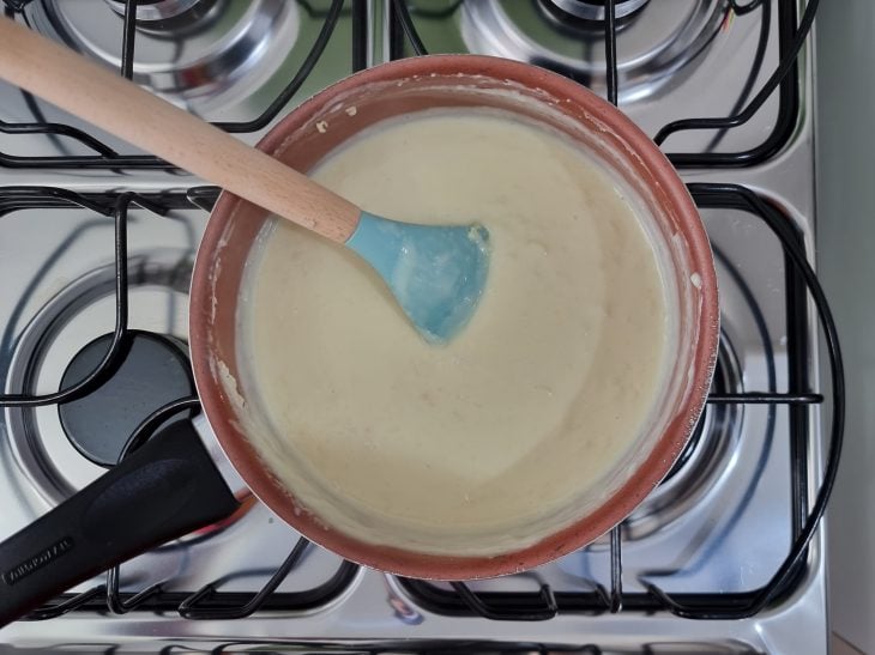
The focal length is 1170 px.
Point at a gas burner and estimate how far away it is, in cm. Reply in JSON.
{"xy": [78, 350], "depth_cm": 54.2}
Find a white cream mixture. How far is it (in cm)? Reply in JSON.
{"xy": [471, 392], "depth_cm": 52.1}
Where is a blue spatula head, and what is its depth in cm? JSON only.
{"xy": [428, 270], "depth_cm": 50.2}
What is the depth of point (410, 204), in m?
0.528
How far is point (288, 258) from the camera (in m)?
0.527
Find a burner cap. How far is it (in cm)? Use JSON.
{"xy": [122, 392], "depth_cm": 53.8}
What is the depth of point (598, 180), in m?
0.530
